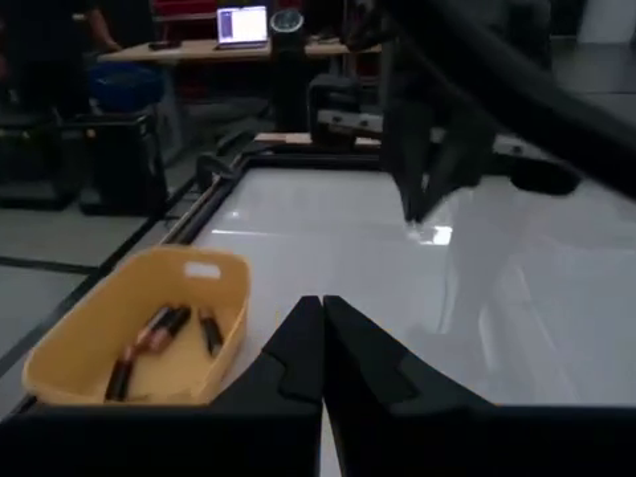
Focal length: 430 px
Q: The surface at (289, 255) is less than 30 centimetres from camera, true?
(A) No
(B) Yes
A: (A)
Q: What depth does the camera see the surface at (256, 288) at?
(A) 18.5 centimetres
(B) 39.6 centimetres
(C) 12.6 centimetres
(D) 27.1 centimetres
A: (B)
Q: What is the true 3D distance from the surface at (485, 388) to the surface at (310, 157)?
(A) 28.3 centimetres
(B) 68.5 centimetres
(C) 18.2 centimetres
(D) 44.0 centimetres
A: (D)
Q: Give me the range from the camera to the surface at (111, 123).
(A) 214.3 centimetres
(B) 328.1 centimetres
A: (A)
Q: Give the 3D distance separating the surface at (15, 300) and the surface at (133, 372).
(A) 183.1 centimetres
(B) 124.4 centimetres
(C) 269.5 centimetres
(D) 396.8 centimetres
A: (A)
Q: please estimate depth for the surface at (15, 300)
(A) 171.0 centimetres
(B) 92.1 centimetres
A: (A)
